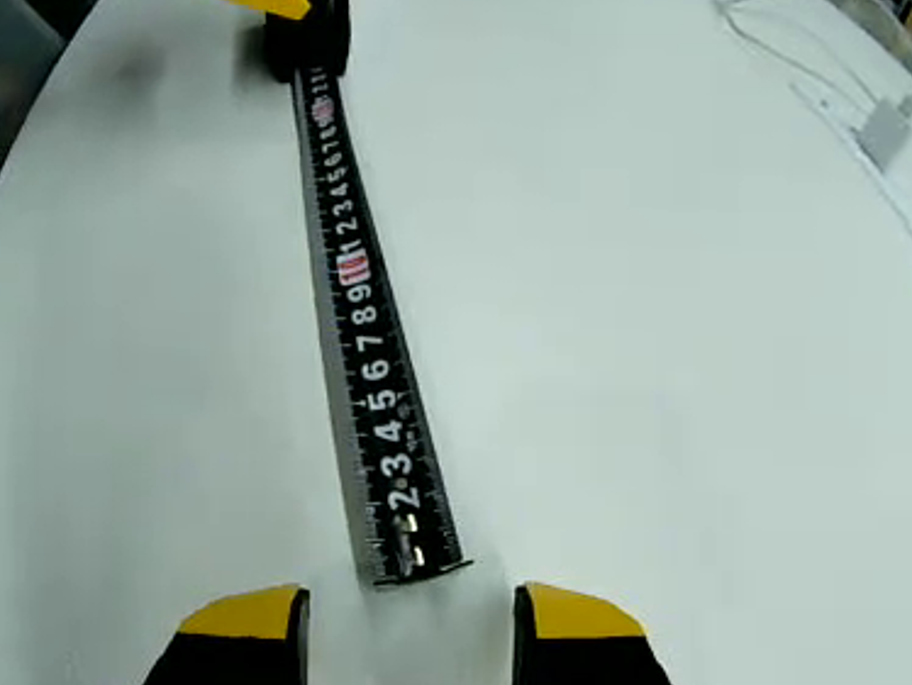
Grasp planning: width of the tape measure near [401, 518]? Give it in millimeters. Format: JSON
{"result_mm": 27}
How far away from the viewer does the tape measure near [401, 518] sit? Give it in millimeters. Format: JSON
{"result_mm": 130}
